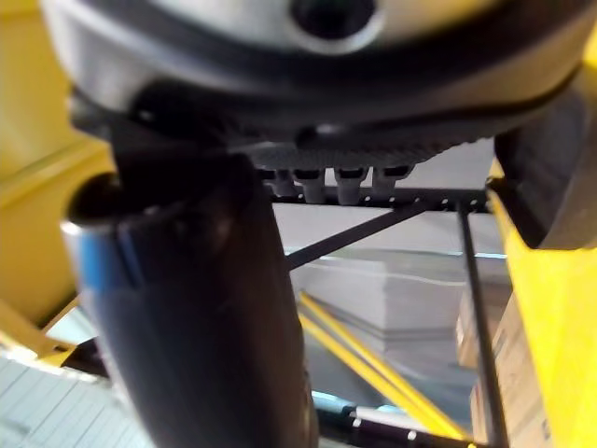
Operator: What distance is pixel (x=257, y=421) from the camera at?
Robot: 6.0 cm
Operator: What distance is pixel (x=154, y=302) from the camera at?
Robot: 4.4 cm
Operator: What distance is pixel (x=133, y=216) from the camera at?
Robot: 4.2 cm
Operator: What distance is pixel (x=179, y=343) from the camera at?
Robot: 4.7 cm
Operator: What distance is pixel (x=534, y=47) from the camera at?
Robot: 4.8 cm
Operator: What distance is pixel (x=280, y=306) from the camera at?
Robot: 6.4 cm
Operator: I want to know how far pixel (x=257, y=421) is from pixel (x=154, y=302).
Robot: 3.7 cm
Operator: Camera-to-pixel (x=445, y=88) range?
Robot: 5.3 cm
